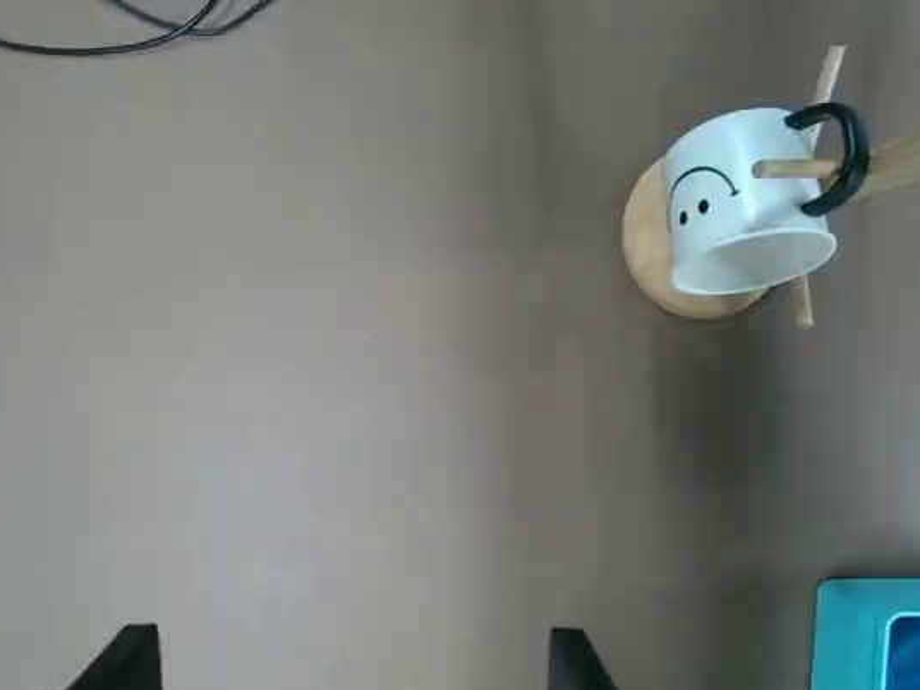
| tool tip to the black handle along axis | 232 mm. |
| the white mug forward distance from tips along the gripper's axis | 249 mm. |
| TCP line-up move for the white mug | 209 mm right / 130 mm up. |
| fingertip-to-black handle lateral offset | 256 mm right. |
